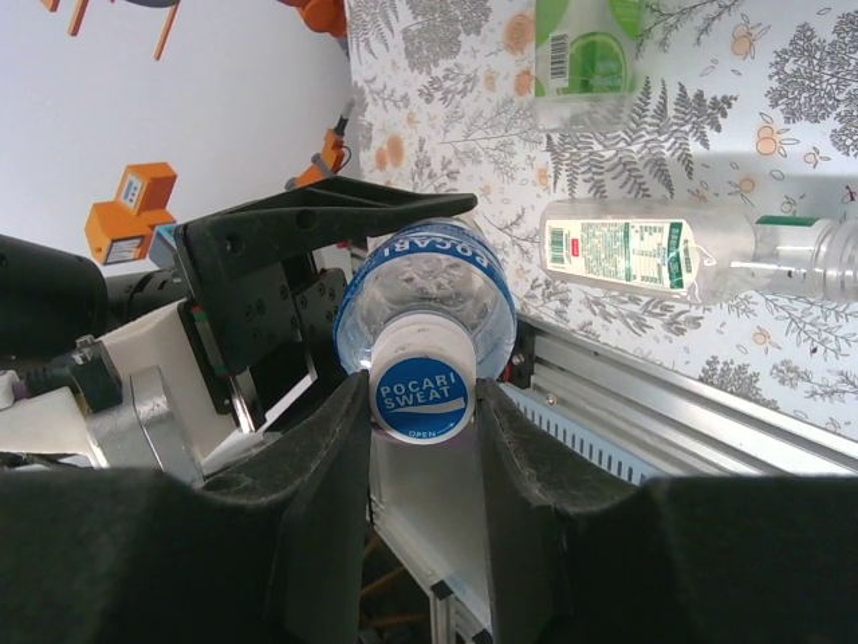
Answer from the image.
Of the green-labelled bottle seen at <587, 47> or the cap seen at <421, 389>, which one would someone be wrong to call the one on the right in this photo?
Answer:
The cap
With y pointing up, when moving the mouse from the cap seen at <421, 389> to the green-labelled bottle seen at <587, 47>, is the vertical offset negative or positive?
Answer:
Positive
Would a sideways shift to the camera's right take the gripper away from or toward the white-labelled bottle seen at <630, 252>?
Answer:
Toward
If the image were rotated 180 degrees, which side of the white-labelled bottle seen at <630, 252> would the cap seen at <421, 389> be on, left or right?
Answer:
Right
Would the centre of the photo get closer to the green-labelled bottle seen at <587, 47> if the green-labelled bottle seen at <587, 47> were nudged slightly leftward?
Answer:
Yes
